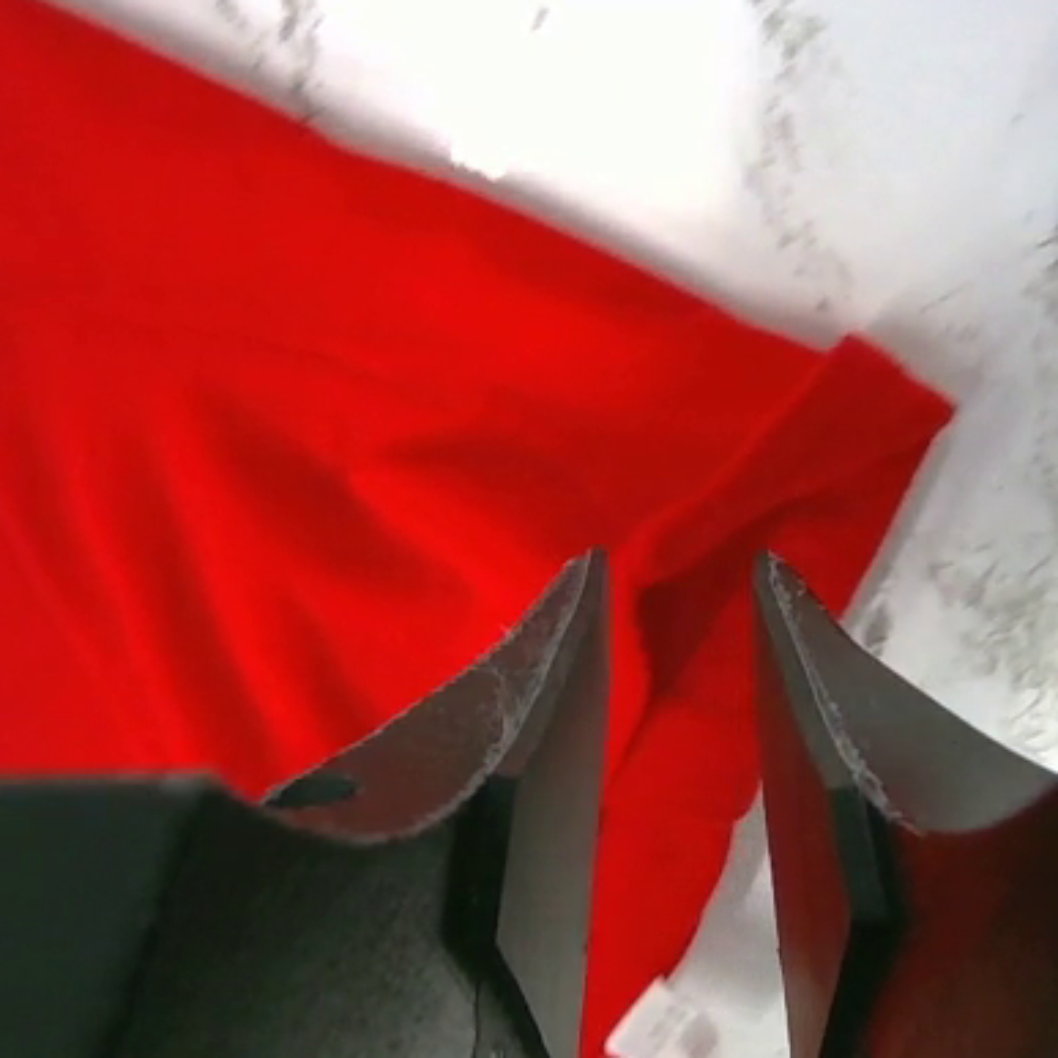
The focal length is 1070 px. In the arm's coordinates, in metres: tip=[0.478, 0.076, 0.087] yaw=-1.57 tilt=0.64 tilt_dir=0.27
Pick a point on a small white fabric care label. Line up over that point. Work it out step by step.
Small white fabric care label: pixel (662, 1037)
Spot straight below the gripper: (737, 473)
Gap right in the image ≈ -0.020 m
Gap up in the image ≈ -0.154 m
Image right, in the arm's axes = (cos(yaw), sin(yaw)) = (cos(-1.57), sin(-1.57)) = (0.001, -1.000)
Image up, in the arm's axes = (-sin(yaw), cos(yaw)) = (1.000, 0.001)
Move = gap right · image right + gap up · image up = -0.020 · (0.001, -1.000) + (-0.154) · (1.000, 0.001) = (-0.154, 0.020) m
Target = tip + move = (0.478, 0.076) + (-0.154, 0.020) = (0.324, 0.096) m
Length of the move = √((-0.154)² + 0.020²) = 0.155 m
Lined up before moving (within 0.02 m)? 0.155 ≥ 0.02, so no
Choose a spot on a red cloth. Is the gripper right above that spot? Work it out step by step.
Red cloth: pixel (220, 419)
Spot straight below the gripper: (737, 473)
Gap right in the image ≈ -0.114 m
Gap up in the image ≈ 0.003 m
Image right, in the arm's axes = (cos(yaw), sin(yaw)) = (cos(-1.57), sin(-1.57)) = (0.001, -1.000)
Image up, in the arm's axes = (-sin(yaw), cos(yaw)) = (1.000, 0.001)
Move = gap right · image right + gap up · image up = -0.114 · (0.001, -1.000) + 0.003 · (1.000, 0.001) = (0.003, 0.114) m
Target = tip + move = (0.478, 0.076) + (0.003, 0.114) = (0.481, 0.190) m
Length of the move = √(0.003² + 0.114²) = 0.114 m
Lined up (within 0.02 m)? 0.114 ≥ 0.02, so no
